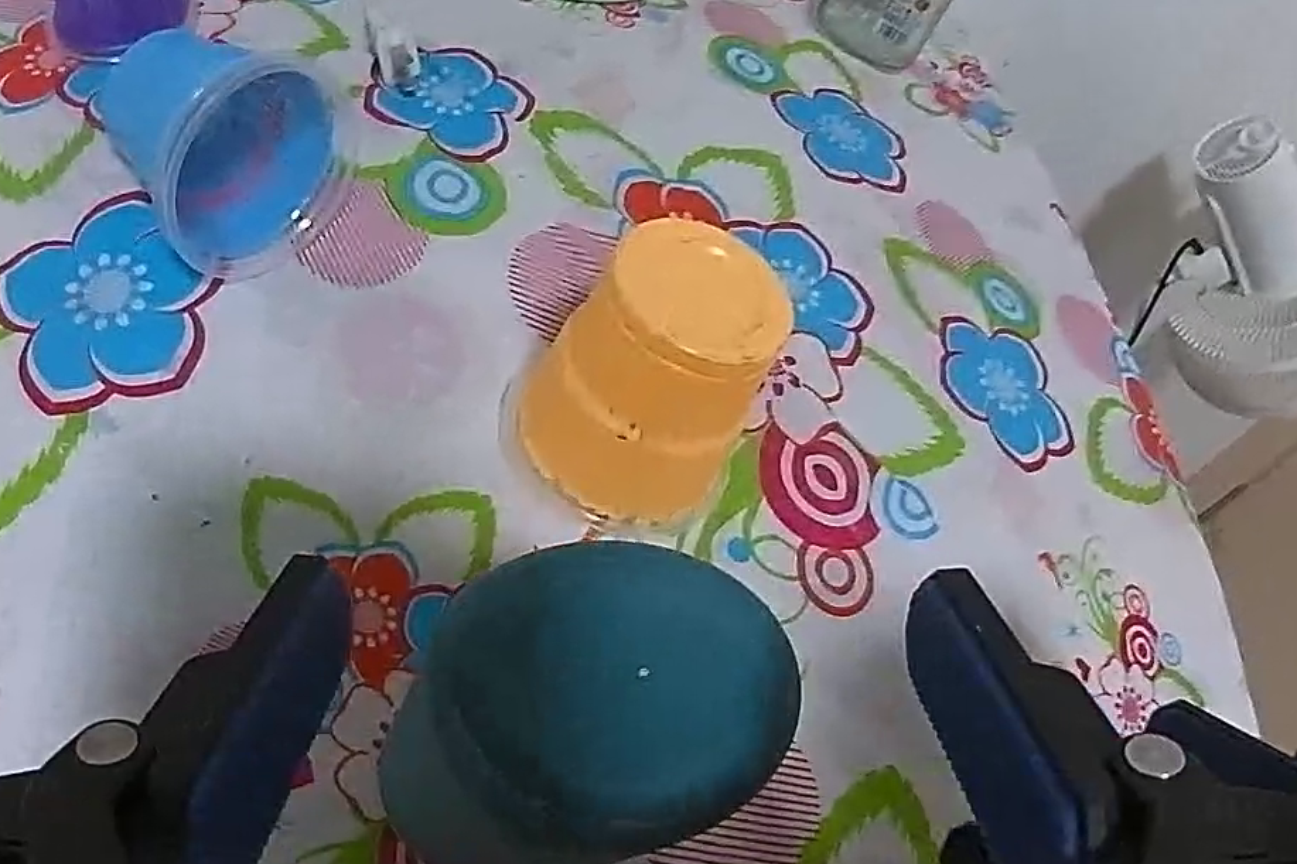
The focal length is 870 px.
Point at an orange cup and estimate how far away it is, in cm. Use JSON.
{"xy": [655, 375], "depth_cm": 22.4}
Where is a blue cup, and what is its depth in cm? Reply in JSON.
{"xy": [225, 154], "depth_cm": 29.8}
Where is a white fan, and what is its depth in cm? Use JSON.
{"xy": [1286, 284], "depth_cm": 63.4}
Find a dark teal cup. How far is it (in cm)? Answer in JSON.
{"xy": [590, 716], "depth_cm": 12.2}
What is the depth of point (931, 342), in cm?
38.0
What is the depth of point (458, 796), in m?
0.130
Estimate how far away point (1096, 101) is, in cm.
73.6
